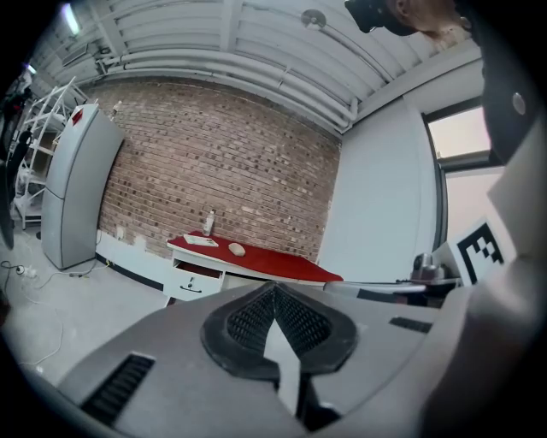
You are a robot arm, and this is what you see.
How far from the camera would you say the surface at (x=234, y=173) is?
49.5 inches

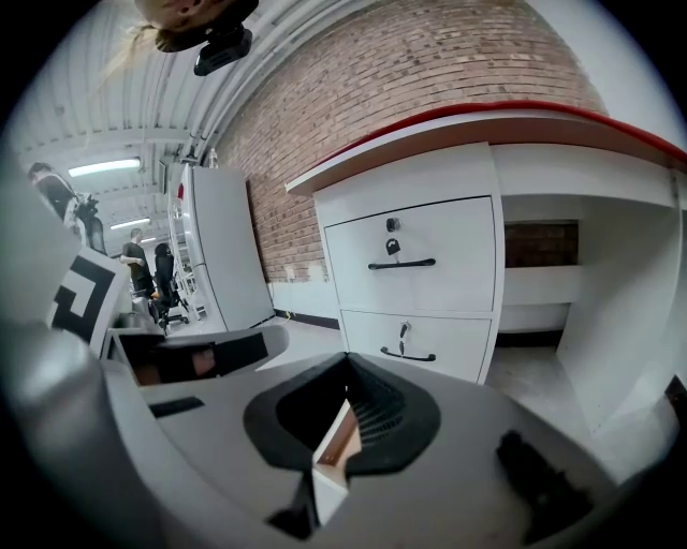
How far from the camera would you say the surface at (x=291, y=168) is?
41.0 inches

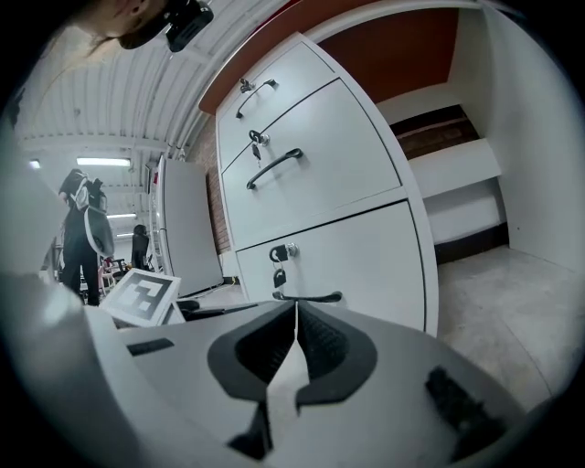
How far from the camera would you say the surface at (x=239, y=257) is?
10.6 inches

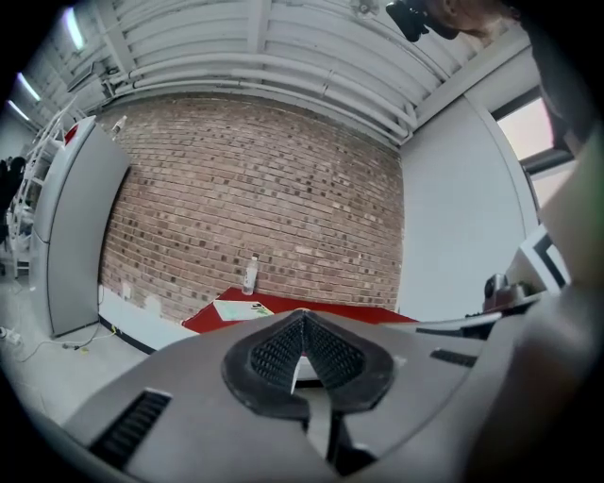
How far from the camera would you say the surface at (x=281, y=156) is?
41.7 inches

